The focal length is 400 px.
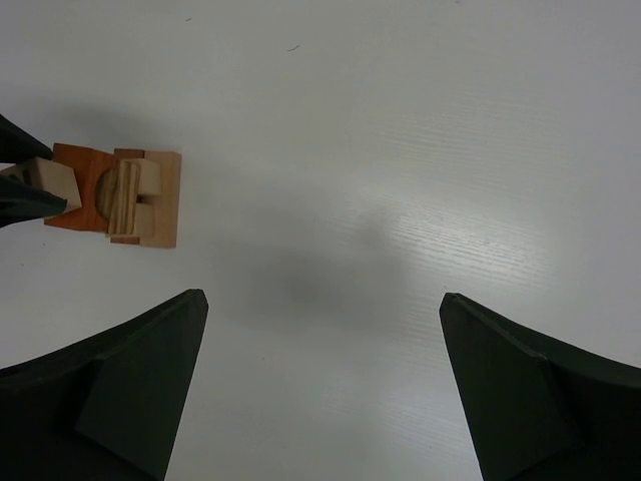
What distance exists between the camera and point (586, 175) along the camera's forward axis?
0.330 metres

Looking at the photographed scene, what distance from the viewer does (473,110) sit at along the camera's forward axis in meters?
0.339

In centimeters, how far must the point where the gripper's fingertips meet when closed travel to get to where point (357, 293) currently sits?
21.1

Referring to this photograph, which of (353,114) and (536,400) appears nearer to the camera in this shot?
(536,400)

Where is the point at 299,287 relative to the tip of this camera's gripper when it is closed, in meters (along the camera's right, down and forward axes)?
(-0.023, 0.017, 0.214)

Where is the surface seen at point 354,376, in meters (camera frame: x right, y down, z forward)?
(0.024, 0.120, 0.360)

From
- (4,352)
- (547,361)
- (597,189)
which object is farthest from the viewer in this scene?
(4,352)

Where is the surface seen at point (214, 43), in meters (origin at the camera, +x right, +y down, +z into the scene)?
(-0.105, -0.188, 0.364)

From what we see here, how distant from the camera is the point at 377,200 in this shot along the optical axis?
1.154 ft

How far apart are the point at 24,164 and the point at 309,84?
0.745 feet

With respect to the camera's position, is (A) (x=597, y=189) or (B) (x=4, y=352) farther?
(B) (x=4, y=352)

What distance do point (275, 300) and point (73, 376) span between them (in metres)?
0.294

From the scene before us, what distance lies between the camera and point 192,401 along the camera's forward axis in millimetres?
380

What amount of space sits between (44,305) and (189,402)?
0.588 feet

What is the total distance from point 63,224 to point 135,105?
0.155 metres

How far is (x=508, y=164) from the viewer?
337mm

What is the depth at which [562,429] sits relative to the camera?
0.242 feet

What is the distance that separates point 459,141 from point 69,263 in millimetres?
391

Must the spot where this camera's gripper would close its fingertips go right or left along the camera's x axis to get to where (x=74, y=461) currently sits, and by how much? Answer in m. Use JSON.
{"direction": "left", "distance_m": 0.045}

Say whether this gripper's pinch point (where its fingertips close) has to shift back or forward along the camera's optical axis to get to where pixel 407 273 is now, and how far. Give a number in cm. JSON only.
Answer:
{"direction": "forward", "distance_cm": 20.2}

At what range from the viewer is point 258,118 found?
362 millimetres

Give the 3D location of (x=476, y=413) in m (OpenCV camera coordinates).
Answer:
(0.044, 0.050, 0.116)

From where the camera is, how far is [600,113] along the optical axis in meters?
0.327

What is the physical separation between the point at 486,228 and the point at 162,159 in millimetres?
297

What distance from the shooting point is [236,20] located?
1.183ft

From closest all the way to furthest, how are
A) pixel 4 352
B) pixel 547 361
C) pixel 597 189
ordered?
pixel 547 361
pixel 597 189
pixel 4 352
